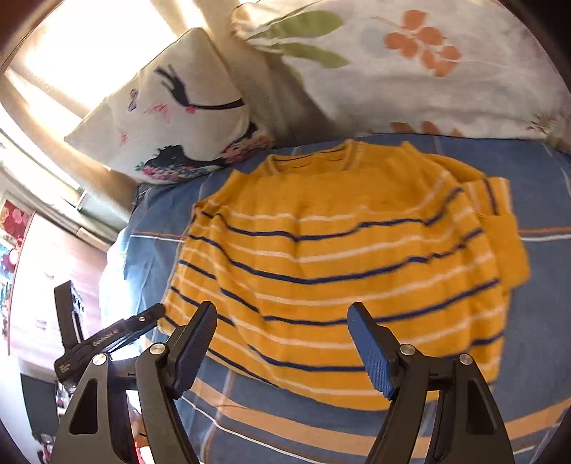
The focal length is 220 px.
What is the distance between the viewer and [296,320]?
17.8 cm

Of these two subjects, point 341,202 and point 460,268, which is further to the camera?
point 341,202

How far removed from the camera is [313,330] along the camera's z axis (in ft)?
0.551

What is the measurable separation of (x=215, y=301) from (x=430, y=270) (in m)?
0.217

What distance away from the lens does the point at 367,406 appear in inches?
5.08

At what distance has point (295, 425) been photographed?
163mm

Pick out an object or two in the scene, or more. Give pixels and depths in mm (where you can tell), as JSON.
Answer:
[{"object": "bedspread", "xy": [542, 321]}, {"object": "sweater", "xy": [339, 264], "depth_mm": 178}]

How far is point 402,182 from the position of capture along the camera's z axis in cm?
18.7

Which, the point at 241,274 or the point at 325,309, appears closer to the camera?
the point at 325,309

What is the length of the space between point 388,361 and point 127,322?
0.865 ft

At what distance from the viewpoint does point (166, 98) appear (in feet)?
0.638

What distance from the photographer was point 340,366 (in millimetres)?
145

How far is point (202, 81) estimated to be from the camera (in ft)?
0.612

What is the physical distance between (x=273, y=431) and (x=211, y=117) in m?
0.383

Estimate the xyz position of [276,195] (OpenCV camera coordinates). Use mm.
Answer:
(-8, -57, 246)

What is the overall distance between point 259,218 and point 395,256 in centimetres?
14.7

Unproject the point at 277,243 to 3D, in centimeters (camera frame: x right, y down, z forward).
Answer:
(-0.5, -0.1, 20.6)

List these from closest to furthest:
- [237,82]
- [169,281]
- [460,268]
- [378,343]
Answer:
[378,343], [460,268], [237,82], [169,281]
